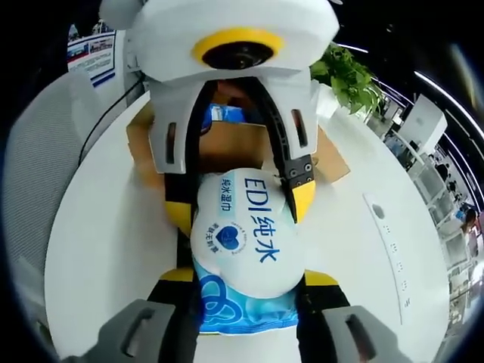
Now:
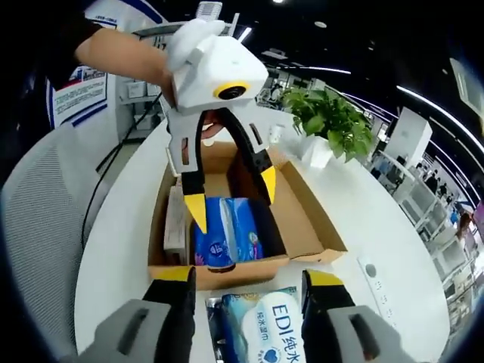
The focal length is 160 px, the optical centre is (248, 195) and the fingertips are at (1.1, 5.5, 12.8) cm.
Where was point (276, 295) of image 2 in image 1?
[254, 170]
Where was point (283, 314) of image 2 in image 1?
[258, 189]
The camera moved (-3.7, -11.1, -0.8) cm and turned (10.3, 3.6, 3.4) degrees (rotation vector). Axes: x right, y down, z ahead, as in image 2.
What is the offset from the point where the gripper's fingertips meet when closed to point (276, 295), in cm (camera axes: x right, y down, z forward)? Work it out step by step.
Match in image 1: (254, 170)
Lens distortion: too large to triangulate
Estimated depth ≈ 15.5 cm
Right of the camera ≈ 3.1 cm
Down from the camera ≈ 11.4 cm
From the fingertips = (right, down, depth) - fingertips = (3.1, 11.4, 15.5) - (1.1, 5.5, 12.8) = (2.0, 5.9, 2.7) cm
If I closed now, would that point be between the fingertips? no
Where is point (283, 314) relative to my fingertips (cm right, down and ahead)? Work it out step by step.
Match in image 1: (258, 189)
Lens distortion: too large to triangulate
Estimated depth ≈ 13.6 cm
Right of the camera ≈ 3.7 cm
Down from the camera ≈ 13.0 cm
From the fingertips = (right, down, depth) - fingertips = (3.7, 13.0, 13.6) - (1.1, 5.5, 12.8) = (2.6, 7.5, 0.8) cm
If I closed now, would that point be between the fingertips? no
